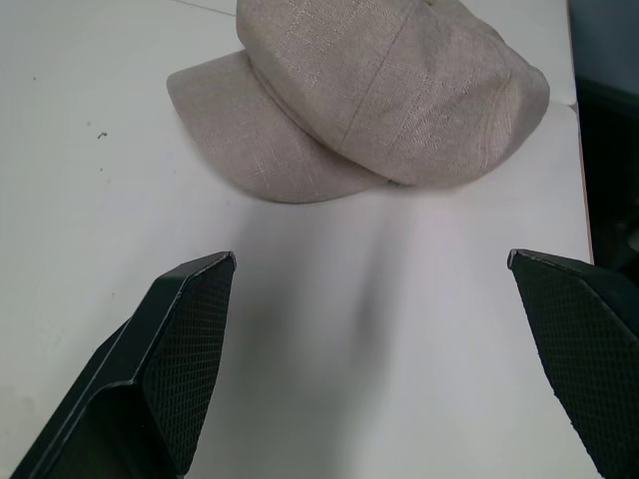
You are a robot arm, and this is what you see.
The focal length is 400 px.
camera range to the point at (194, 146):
24.3 cm
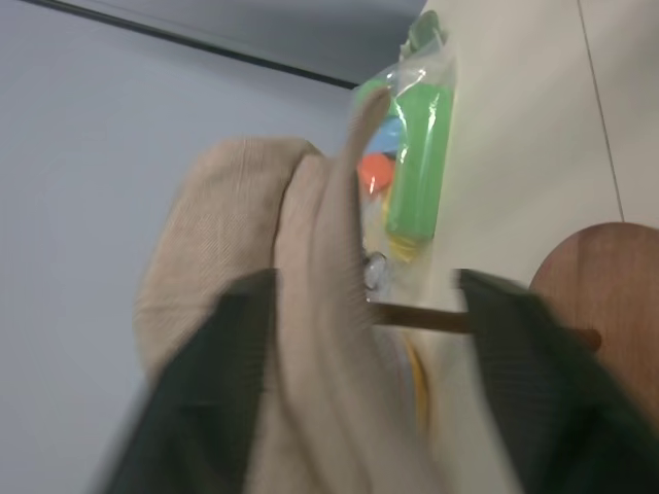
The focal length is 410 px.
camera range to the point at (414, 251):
53.4 cm
